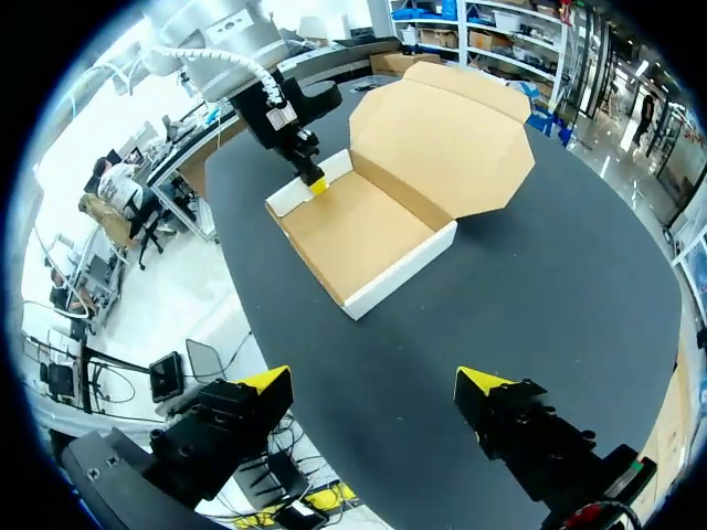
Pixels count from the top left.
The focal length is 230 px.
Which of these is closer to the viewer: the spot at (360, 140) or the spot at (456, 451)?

the spot at (456, 451)

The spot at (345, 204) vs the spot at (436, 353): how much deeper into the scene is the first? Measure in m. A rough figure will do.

0.10 meters more distance.

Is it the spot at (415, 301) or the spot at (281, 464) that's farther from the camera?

The spot at (281, 464) is further away.

